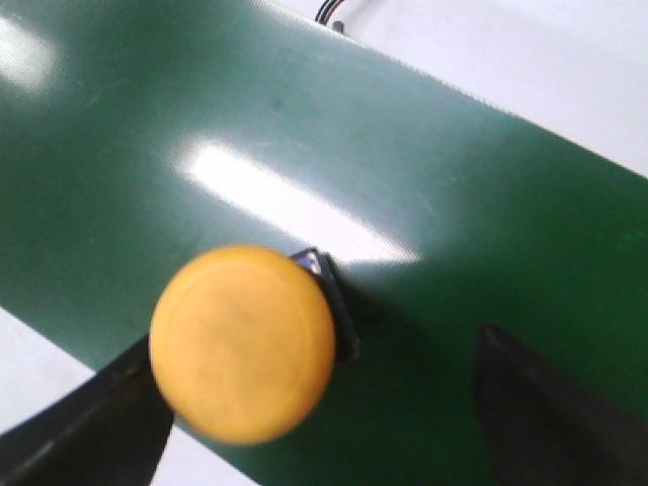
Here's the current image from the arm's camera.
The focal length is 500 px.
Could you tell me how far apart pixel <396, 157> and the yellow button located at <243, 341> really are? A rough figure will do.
10 centimetres
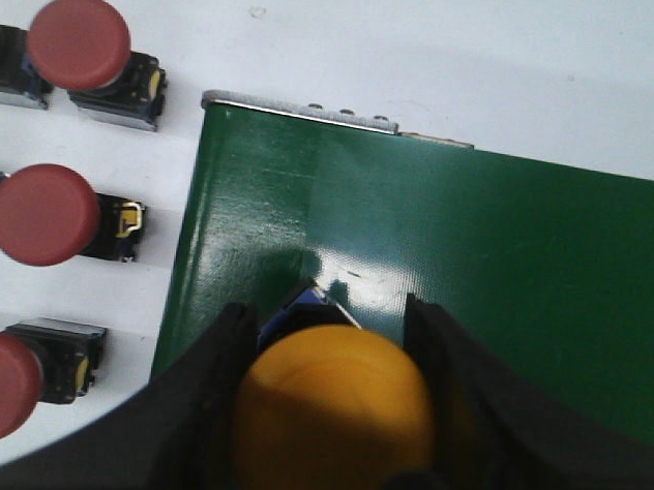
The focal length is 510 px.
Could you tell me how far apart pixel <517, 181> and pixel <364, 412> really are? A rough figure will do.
14 centimetres
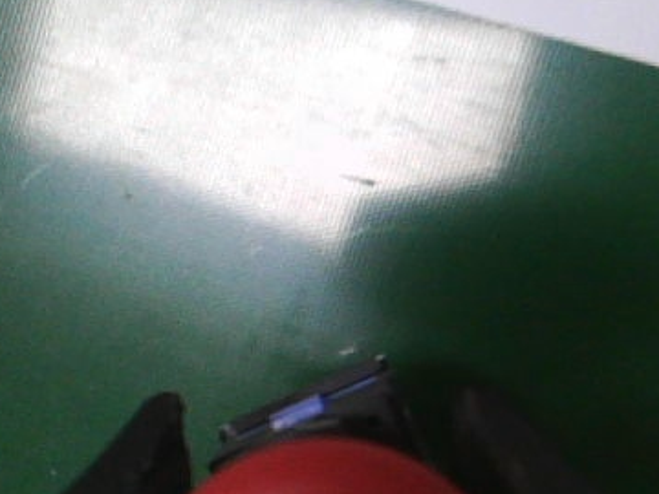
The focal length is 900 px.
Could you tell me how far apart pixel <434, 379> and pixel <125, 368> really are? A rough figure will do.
6 centimetres
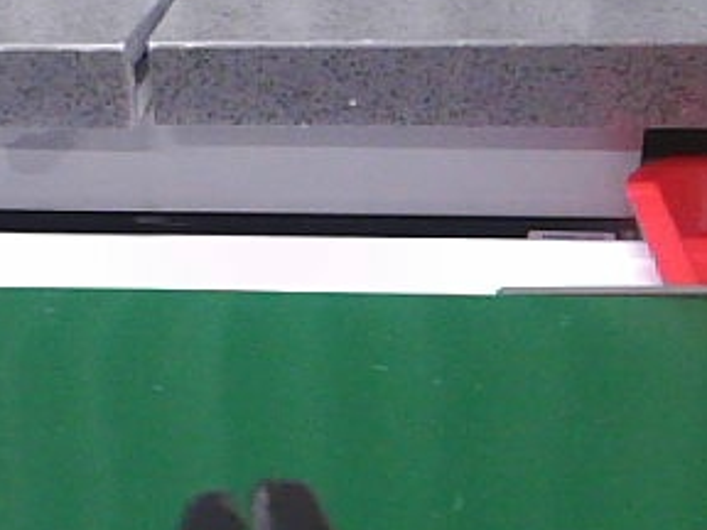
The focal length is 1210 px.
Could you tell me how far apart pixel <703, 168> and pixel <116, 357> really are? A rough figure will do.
30 centimetres
